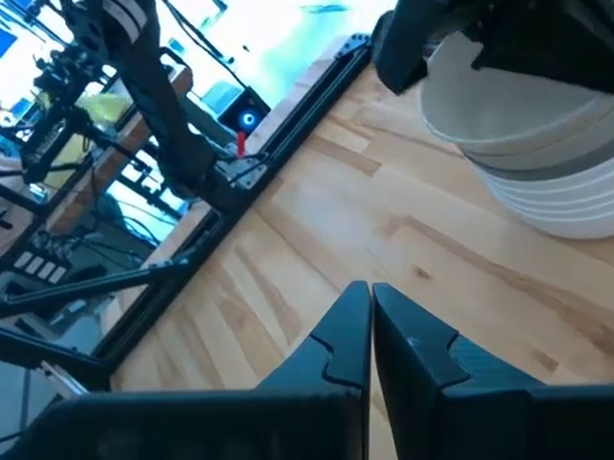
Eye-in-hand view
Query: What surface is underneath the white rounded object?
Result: A wooden tabletop is underneath the white rounded object.
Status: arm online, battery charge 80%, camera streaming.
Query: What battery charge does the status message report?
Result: 80%
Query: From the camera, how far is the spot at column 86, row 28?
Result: It's about 39.9 cm away.
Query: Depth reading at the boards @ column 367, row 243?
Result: Roughly 50.3 cm from the viewpoint.
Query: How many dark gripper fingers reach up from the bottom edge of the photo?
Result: Two dark gripper fingers reach up from the bottom edge.
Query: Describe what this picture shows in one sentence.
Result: A tilted view from a gripper camera shows dark gripper fingers above a light wood tabletop, with a white rounded container held by a dark gripper at the right and a cluttered workspace with robot equipment in the background.
